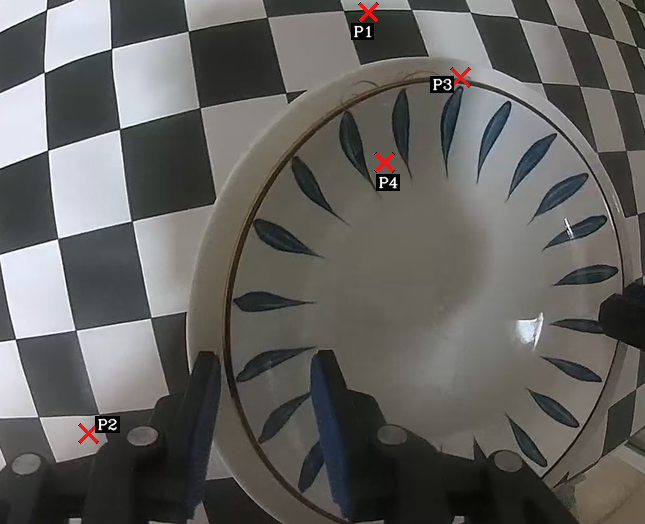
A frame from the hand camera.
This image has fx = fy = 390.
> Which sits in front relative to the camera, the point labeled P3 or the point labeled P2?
point labeled P3
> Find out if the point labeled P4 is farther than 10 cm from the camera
yes
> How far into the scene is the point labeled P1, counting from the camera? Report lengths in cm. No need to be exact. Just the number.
18
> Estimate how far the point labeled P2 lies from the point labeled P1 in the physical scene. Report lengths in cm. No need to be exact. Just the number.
27
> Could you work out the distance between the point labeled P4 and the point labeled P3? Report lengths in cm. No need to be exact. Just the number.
5
